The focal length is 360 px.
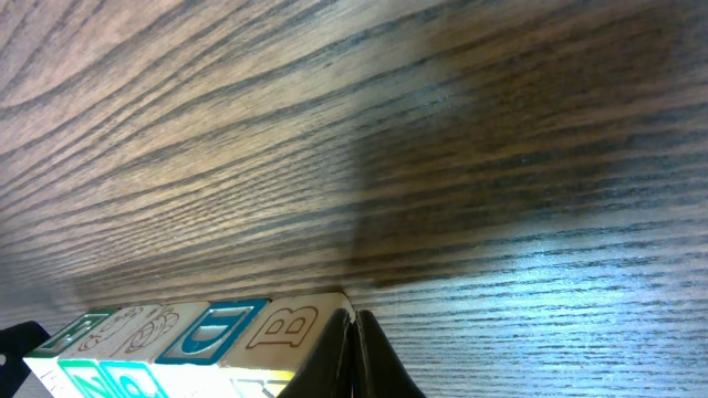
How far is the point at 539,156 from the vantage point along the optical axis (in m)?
0.07

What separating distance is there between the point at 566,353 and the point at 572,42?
7.5 cm

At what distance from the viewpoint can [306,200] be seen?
0.10 metres

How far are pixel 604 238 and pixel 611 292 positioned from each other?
14 mm

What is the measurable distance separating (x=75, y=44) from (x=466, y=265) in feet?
0.43

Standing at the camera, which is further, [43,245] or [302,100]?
[43,245]

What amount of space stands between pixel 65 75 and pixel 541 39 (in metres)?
0.14

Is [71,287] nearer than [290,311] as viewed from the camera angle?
No

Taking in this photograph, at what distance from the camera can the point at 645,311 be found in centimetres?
8.0

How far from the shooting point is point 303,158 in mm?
95

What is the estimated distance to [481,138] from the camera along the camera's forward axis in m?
0.08

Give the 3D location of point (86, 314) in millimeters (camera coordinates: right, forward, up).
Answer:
(-128, 173, -57)

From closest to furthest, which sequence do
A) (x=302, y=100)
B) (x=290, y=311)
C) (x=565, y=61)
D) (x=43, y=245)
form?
(x=565, y=61) < (x=302, y=100) < (x=290, y=311) < (x=43, y=245)

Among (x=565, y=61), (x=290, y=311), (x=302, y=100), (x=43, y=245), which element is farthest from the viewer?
(x=43, y=245)

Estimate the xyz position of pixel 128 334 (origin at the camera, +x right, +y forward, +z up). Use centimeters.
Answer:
(-8.5, 13.6, -5.2)

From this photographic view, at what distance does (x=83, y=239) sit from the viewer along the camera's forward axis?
15.1cm

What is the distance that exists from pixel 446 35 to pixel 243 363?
3.66 inches

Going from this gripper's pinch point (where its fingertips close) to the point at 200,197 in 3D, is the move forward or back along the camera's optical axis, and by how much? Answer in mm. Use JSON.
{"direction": "forward", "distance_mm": 21}

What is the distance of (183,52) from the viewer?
95mm

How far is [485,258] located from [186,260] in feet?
0.34

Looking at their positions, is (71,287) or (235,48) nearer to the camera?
(235,48)

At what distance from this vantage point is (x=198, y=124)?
0.339 ft

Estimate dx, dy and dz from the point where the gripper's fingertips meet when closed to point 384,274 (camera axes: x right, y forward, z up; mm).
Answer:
(10, 7, 13)

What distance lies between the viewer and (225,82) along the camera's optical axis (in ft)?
0.31

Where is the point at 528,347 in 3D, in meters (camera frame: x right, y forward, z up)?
(0.047, 0.095, -0.040)

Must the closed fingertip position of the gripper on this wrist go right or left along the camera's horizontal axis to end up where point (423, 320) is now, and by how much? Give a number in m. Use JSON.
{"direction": "right", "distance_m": 0.021}

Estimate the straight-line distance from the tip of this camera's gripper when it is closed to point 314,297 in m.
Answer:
0.02
